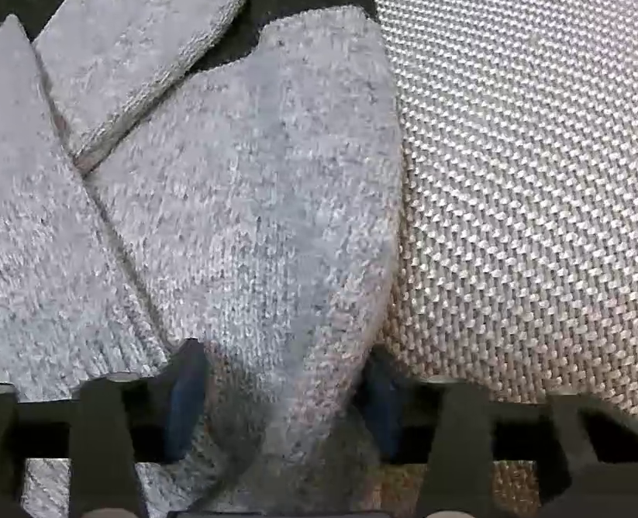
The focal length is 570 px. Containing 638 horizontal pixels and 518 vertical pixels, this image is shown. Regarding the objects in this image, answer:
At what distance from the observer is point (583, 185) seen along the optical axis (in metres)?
0.180

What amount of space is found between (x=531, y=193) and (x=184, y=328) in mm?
127

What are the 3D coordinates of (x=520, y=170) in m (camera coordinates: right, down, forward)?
(0.071, -0.030, 0.192)

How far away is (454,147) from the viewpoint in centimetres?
20.6

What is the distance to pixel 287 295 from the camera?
0.185m

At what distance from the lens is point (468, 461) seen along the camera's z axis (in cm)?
7.8

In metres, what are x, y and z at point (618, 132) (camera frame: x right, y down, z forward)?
(0.107, -0.043, 0.183)

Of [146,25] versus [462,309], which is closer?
[462,309]

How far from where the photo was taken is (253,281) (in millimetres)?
195

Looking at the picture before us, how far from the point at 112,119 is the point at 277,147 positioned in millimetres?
94

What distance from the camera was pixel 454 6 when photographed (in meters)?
0.239

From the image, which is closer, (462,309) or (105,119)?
(462,309)

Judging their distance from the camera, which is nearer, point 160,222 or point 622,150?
point 622,150

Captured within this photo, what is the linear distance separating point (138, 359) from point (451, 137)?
138 millimetres

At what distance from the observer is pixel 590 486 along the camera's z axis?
0.068 m

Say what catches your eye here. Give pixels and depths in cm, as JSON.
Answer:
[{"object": "woven mattress", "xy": [628, 136], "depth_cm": 18.0}, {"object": "grey-and-black sweater", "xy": [248, 183], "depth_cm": 21.7}]

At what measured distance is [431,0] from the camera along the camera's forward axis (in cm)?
24.6

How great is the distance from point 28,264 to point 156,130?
8.4 centimetres
